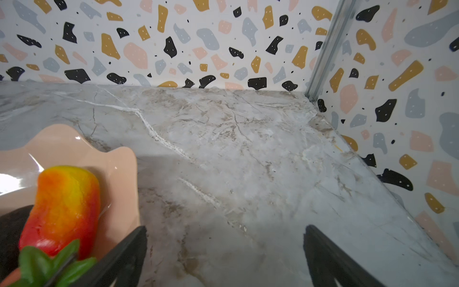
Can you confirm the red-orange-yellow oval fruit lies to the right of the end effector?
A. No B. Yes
A. No
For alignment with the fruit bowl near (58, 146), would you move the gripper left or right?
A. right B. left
B. left
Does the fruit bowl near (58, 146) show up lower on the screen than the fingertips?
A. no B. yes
A. no
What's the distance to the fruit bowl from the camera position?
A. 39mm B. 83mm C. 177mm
C. 177mm
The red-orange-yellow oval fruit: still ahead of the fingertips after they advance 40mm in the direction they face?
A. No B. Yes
A. No
